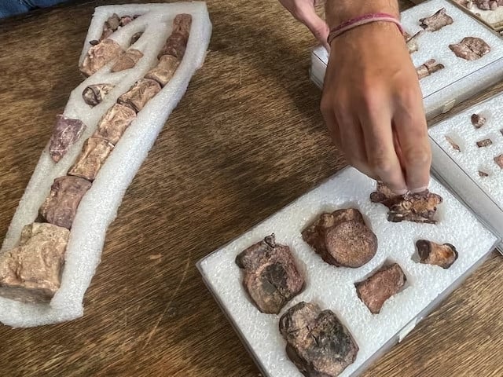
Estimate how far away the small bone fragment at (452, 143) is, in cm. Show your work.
Edges: (445, 136), (460, 151)
Actual span ≈ 3.6 cm
Apparent span = √((460 − 445)² + (151 − 136)²) = 21 px
Focal length ≈ 500 px
Depth = focal length × actual span / apparent span = 500 × 3.6 / 21 = 85.7 cm
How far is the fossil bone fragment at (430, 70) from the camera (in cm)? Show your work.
Edges: (418, 76), (443, 64)
Actual span ≈ 5.3 cm
Apparent span = √((443 − 418)² + (76 − 64)²) = 28 px
Depth = focal length × actual span / apparent span = 500 × 5.3 / 28 = 94.6 cm
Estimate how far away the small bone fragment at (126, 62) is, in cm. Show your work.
Edges: (136, 49), (115, 72)
Actual span ≈ 6.0 cm
Apparent span = √((136 − 115)² + (72 − 49)²) = 31 px
Depth = focal length × actual span / apparent span = 500 × 6.0 / 31 = 96.8 cm
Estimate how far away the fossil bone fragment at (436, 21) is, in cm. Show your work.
Edges: (422, 28), (448, 15)
Actual span ≈ 6.0 cm
Apparent span = √((448 − 422)² + (28 − 15)²) = 29 px
Depth = focal length × actual span / apparent span = 500 × 6.0 / 29 = 103.4 cm
